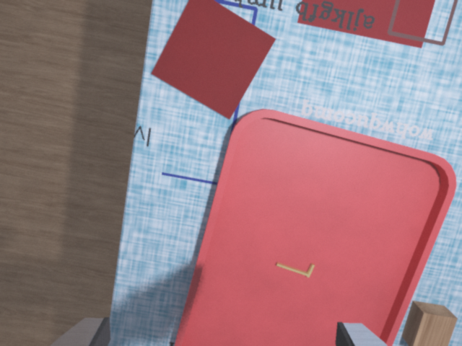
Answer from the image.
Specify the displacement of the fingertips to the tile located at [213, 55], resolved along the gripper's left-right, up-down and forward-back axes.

left by 1.2 cm, up by 13.3 cm and forward by 20.1 cm

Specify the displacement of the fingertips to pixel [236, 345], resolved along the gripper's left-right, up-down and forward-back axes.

right by 1.0 cm, down by 16.2 cm and forward by 20.2 cm

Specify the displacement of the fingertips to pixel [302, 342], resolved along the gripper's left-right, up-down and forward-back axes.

right by 7.9 cm, down by 15.8 cm and forward by 20.2 cm

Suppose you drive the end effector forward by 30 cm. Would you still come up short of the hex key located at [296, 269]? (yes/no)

no

